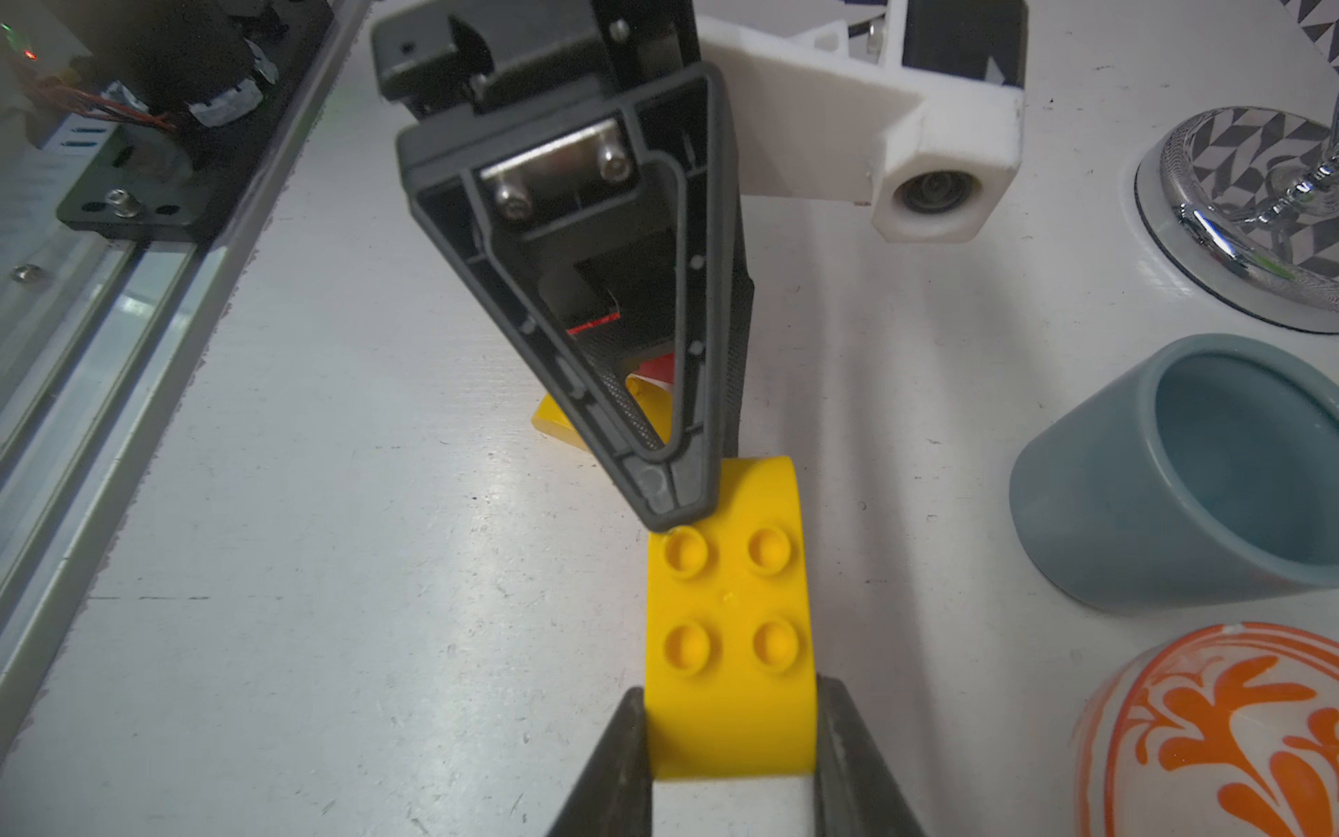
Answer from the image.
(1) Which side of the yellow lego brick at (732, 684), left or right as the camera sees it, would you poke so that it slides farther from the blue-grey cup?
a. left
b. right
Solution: b. right
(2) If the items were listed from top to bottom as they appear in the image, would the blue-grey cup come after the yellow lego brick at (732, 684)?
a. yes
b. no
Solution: b. no
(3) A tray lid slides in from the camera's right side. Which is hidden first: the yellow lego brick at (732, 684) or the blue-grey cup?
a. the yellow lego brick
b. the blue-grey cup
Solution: b. the blue-grey cup
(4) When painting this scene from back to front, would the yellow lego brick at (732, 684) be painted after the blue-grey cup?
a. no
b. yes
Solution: b. yes
